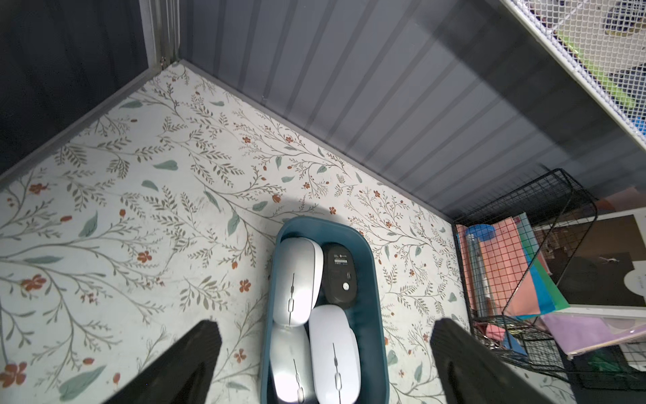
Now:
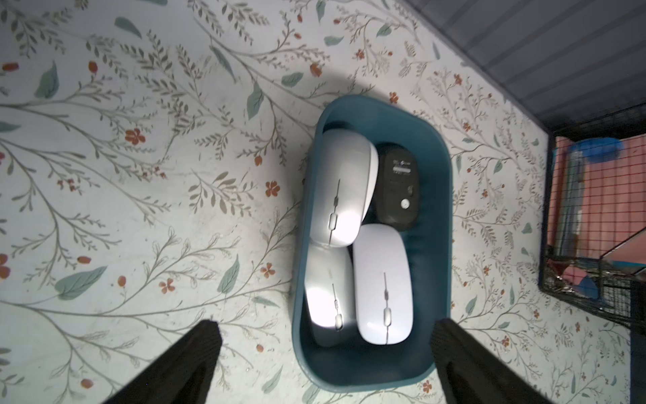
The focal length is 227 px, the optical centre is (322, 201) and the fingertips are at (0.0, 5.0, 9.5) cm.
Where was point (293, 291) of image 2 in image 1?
[261, 371]
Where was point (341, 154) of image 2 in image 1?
[295, 254]
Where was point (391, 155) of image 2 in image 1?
[332, 251]
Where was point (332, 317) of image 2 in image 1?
[294, 391]
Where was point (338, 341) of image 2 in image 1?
out of view
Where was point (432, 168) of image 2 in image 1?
[362, 258]
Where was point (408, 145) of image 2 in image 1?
[344, 243]
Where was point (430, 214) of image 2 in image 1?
[365, 293]
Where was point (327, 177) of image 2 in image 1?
[285, 272]
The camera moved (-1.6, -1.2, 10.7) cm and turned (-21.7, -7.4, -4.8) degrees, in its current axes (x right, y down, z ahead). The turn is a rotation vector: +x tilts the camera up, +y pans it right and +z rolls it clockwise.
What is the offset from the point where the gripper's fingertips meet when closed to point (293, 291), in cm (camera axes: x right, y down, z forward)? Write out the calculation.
In image 1: (261, 371)
Lens distortion: small, but non-square pixels can throw off triangulation
Depth ≈ 19.7 cm
Right of the camera ≈ -2.5 cm
Down from the camera ≈ 7.3 cm
Offset = (right, down, depth) - fingertips = (-2.5, 7.3, 19.7) - (0.0, 5.0, 9.5) = (-2.5, 2.3, 10.2) cm
Would the fingertips close on that exact spot? no
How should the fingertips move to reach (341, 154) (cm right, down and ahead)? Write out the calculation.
In image 1: (295, 254)
Lens distortion: small
Corrected for the turn = (295, 254) rotated by (21.7, 7.4, 4.8) degrees = (324, 166)
Disparity in x = 324 - 341 = -17 px
Pixels from centre = 324 - 322 = 2 px
Depth = (focal length · move right - pixels from centre · move ahead) / disparity = (227 · (-1.6) - 2 · 10.7) / (-17) = (-363.2 - 21.4) / (-17) = -384.6 / (-17) = 22.6 cm
Right of the camera ≈ 1.9 cm
Down from the camera ≈ -4.4 cm
Offset = (right, down, depth) - fingertips = (1.9, -4.4, 22.6) - (0.0, 5.0, 9.5) = (1.9, -9.4, 13.1) cm
Would the fingertips close on that exact spot? no
